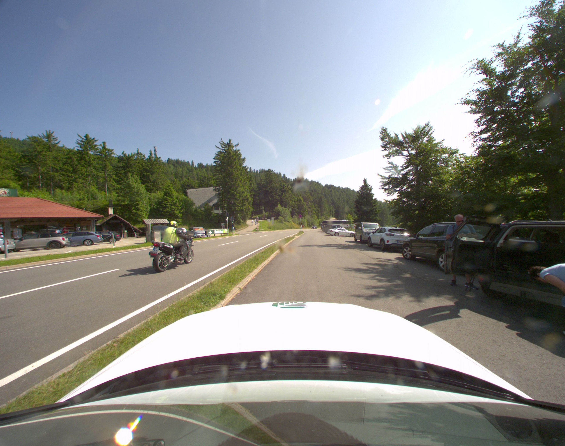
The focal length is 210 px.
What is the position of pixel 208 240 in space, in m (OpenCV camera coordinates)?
(-7.53, 1.79, 20.32)

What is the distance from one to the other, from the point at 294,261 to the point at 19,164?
3170 inches

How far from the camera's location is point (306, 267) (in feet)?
24.4

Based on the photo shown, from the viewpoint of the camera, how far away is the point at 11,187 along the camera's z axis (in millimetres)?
33524

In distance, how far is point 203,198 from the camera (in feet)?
246

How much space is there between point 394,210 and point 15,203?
44.1 metres

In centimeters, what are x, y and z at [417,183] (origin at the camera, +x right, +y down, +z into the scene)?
(1004, -290, 1615)

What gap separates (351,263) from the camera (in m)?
8.04

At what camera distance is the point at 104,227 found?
32.0 m

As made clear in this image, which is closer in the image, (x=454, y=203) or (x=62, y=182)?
(x=454, y=203)

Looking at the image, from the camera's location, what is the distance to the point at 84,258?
9.49 metres

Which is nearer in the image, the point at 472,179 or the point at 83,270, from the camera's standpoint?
the point at 83,270

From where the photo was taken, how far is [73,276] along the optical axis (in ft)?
20.7

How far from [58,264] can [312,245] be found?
12.8 m

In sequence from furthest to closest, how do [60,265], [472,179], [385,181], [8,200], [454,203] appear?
[8,200] → [385,181] → [472,179] → [454,203] → [60,265]

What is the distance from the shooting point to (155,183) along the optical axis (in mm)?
71530

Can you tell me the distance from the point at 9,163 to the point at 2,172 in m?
2.46

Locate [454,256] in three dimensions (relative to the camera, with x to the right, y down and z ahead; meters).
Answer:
(2.96, 0.61, 3.73)

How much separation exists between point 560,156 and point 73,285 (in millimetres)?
15458

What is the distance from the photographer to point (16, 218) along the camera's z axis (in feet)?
78.2

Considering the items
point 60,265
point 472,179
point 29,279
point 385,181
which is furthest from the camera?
point 385,181

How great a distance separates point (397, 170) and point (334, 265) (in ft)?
44.0

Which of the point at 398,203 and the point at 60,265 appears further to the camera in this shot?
the point at 398,203
